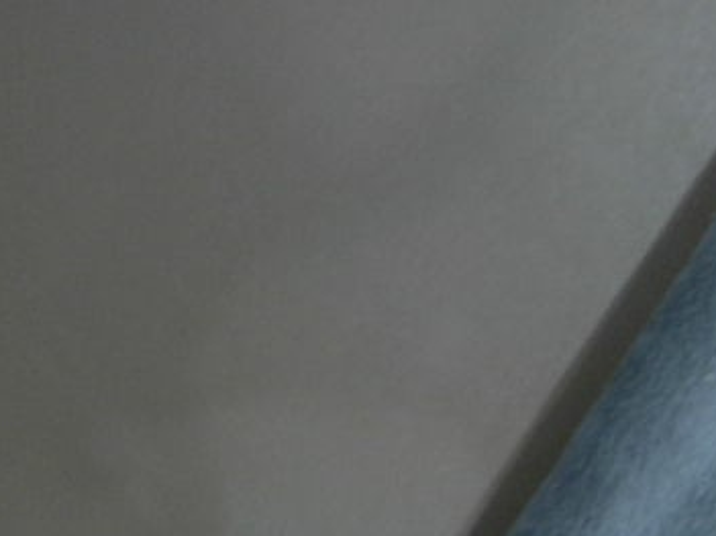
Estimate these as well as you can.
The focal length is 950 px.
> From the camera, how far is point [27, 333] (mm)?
180 millimetres
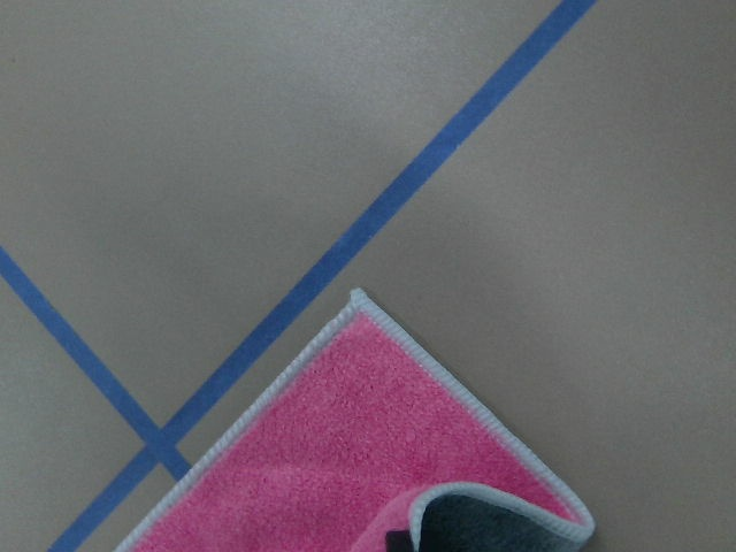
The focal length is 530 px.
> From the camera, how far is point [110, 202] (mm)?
248 millimetres
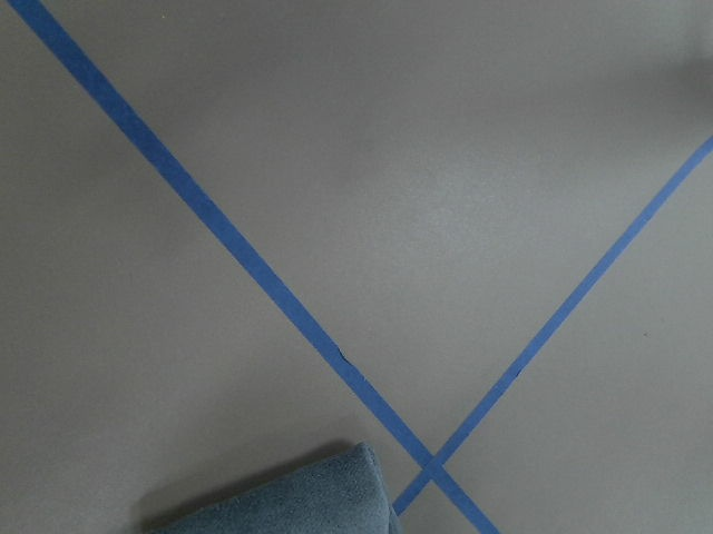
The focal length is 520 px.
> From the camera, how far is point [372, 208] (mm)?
285 millimetres
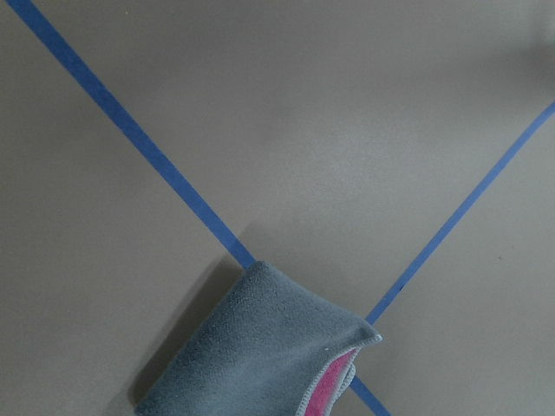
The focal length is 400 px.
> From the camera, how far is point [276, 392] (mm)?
280 millimetres
